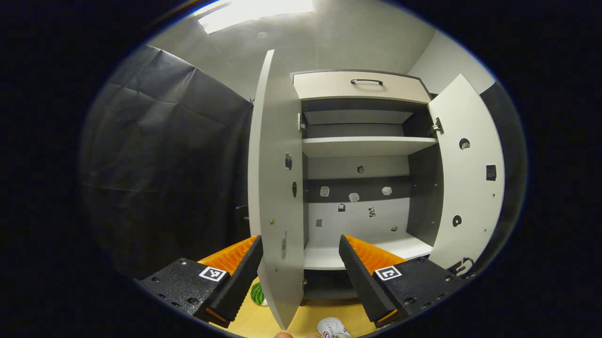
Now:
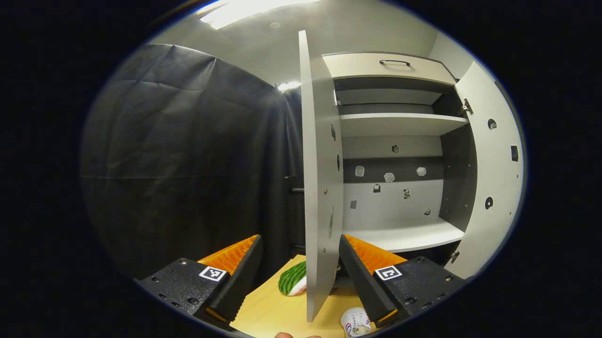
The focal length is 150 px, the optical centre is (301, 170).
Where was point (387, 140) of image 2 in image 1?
[353, 160]
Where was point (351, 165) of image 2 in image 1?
[316, 185]
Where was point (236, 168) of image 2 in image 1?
[205, 184]
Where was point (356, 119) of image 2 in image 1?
[319, 142]
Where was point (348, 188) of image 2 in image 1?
[313, 208]
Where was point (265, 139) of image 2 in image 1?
[235, 155]
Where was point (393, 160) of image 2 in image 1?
[358, 180]
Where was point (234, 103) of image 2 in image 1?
[206, 118]
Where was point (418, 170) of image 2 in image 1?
[384, 189]
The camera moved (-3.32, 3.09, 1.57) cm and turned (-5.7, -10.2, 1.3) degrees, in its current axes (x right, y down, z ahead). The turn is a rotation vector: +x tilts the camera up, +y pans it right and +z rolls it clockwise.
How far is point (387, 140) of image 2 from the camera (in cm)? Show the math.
Match in image 1: (353, 160)
Lens distortion: too large to triangulate
Estimated depth ~ 54.6 cm
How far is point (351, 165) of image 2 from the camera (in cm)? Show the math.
Match in image 1: (316, 185)
Lens distortion: small
With the camera's turn undone = (316, 185) rotated by (5.7, 10.2, -1.3) degrees = (344, 170)
Shift in x = 344 - 351 = -7 px, too small to triangulate
Estimated depth ~ 61.9 cm
